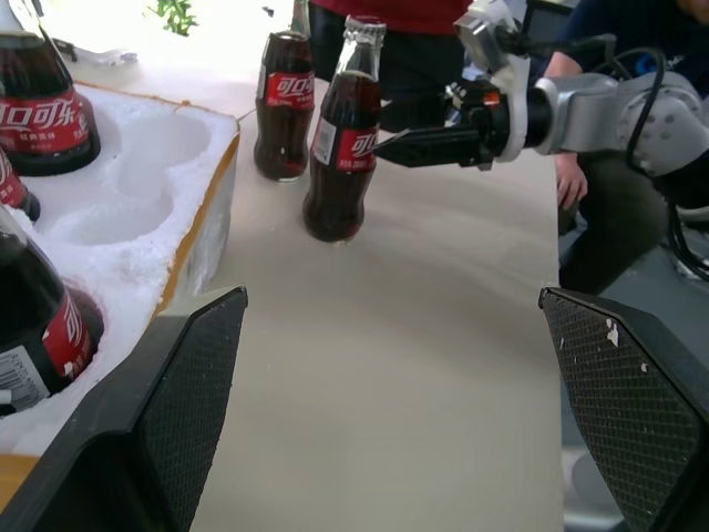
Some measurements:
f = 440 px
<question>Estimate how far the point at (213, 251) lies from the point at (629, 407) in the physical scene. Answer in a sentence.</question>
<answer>Measured in 3D, the distance from the point at (629, 407) to the point at (213, 251) is 10.7 inches.</answer>
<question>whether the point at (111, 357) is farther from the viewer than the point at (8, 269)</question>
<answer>yes</answer>
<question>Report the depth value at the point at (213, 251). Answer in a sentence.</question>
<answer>The camera is separated from the point at (213, 251) by 11.8 inches.</answer>
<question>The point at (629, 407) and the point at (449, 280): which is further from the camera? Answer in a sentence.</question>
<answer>Comparing the point at (449, 280) and the point at (629, 407), the more distant object is the point at (449, 280).</answer>
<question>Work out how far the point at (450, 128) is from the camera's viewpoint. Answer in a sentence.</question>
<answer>In camera coordinates, the point at (450, 128) has a depth of 12.8 inches.</answer>
